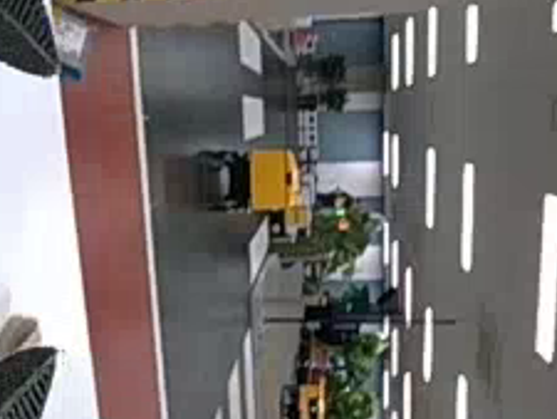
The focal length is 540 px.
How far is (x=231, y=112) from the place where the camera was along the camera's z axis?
5.825 metres

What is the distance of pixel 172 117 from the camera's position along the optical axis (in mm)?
3684

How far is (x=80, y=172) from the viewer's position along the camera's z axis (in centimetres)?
229.3

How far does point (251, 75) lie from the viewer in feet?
24.279

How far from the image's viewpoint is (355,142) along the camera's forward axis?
45.467 ft

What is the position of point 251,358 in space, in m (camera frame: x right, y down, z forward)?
(-0.332, 1.799, 6.487)

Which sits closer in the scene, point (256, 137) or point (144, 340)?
point (144, 340)

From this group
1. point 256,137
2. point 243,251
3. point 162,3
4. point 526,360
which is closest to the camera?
point 162,3

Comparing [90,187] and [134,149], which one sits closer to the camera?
[90,187]

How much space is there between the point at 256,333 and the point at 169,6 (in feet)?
16.666

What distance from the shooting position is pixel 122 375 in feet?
8.820

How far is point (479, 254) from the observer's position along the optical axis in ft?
19.537

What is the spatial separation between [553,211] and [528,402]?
171.3 cm

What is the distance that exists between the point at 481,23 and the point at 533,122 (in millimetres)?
1911

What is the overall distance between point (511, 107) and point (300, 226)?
4.605 m

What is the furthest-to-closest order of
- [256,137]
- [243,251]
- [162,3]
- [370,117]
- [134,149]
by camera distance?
1. [370,117]
2. [256,137]
3. [243,251]
4. [134,149]
5. [162,3]

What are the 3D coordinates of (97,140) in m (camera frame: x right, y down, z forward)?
(-0.838, -0.322, 2.471)

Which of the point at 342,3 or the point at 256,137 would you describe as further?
the point at 256,137

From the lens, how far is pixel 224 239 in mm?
5266

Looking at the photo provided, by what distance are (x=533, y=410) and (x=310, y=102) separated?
1054.1 centimetres

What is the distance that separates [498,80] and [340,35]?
8945 mm

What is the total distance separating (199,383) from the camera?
4.167 metres

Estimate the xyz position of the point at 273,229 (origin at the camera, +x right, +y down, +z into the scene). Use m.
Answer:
(-0.086, 0.328, 8.929)
